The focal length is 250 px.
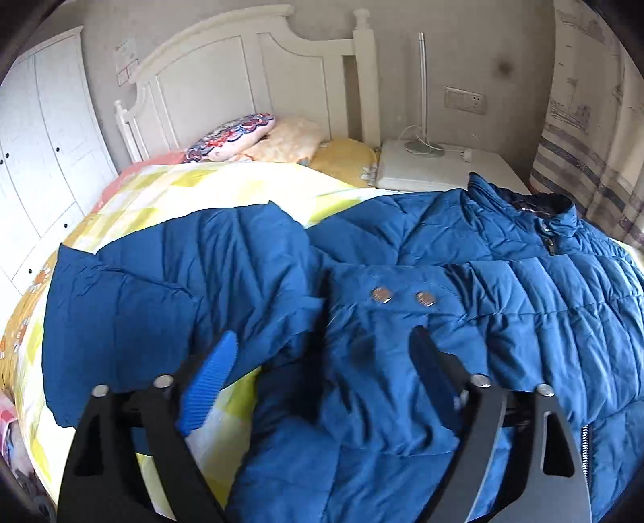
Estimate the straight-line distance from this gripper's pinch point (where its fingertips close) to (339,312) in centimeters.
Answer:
2.7

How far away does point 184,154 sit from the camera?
752mm

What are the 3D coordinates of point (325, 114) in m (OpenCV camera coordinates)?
(0.007, -0.590, 0.845)

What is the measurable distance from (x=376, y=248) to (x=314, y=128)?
2.649ft

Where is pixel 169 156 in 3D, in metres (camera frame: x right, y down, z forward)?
(-0.746, -0.531, 0.953)

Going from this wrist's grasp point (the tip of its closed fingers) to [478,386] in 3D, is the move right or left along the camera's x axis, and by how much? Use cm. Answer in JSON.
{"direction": "right", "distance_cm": 5.0}

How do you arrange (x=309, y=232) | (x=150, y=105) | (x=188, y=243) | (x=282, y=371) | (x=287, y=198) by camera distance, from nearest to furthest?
(x=282, y=371)
(x=188, y=243)
(x=309, y=232)
(x=287, y=198)
(x=150, y=105)

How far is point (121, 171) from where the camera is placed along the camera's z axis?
1.275 metres

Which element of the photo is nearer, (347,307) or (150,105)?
(347,307)

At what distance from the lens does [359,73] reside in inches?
27.02

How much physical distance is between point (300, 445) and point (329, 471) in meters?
0.024

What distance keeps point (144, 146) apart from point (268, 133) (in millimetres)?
990

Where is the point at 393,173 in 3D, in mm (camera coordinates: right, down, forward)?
(201, -271, 672)

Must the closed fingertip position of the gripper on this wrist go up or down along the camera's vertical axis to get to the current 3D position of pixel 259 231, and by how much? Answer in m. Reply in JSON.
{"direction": "up", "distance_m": 0.062}

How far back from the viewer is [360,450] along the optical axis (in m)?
0.115

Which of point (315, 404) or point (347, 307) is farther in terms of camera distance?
point (347, 307)

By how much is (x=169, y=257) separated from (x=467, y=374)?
0.235 m

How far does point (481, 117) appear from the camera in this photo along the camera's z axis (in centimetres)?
69.7

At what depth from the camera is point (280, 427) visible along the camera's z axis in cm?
12.7

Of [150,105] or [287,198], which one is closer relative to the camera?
[287,198]

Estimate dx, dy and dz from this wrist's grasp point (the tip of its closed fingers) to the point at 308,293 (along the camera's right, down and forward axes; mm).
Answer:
(-10, -17, 39)

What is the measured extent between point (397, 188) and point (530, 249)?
1.587 feet

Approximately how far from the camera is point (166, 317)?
5.70 inches

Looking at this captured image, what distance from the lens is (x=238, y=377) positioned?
0.489 ft

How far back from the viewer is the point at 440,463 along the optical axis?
0.327 ft

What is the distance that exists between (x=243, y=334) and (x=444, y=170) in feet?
2.446

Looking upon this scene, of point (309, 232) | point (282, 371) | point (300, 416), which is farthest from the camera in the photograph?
point (309, 232)
